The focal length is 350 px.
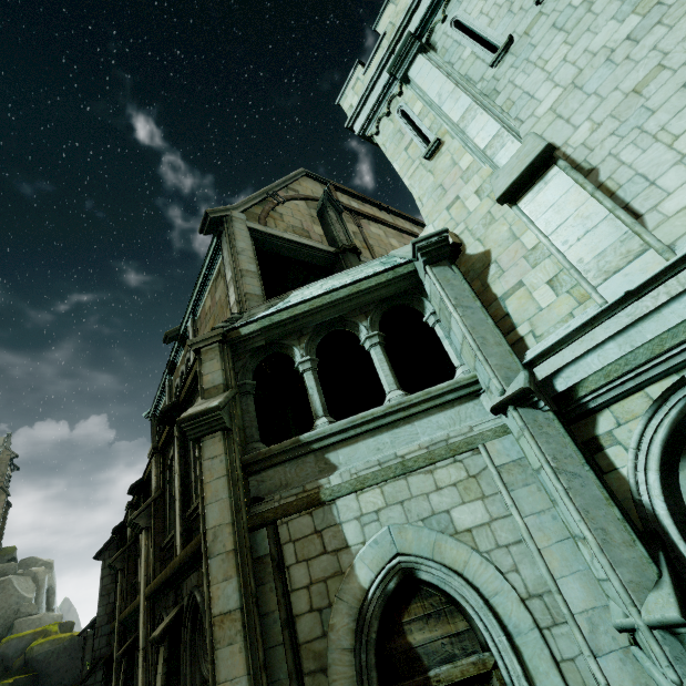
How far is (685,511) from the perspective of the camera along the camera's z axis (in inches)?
161

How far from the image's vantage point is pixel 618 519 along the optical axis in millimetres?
4027

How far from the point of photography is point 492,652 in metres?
4.04

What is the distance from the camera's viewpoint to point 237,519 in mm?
5132

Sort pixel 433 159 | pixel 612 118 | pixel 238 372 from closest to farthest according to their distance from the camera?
pixel 612 118, pixel 238 372, pixel 433 159

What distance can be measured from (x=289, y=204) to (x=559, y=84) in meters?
10.3

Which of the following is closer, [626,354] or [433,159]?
[626,354]

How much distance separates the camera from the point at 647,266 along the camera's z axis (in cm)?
414

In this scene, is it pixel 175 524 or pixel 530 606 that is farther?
pixel 175 524

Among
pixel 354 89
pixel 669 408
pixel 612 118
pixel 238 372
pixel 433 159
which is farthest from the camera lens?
pixel 354 89

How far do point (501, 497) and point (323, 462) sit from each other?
2639mm

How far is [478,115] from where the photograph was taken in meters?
6.90

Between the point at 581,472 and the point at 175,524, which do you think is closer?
the point at 581,472

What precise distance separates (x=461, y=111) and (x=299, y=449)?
7331mm

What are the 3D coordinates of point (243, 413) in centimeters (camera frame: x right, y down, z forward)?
(-188, 133, 665)

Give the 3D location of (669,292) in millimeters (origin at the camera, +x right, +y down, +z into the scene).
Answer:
(3633, -565, 3948)

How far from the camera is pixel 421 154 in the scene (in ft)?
27.7

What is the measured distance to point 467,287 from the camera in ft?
19.8

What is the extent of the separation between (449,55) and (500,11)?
1.23 m

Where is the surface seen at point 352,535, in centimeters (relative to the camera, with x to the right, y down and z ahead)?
(13, 268, 492)

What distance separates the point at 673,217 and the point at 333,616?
21.1ft

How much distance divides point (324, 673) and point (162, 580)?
434cm

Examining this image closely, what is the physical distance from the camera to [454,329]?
6.00m
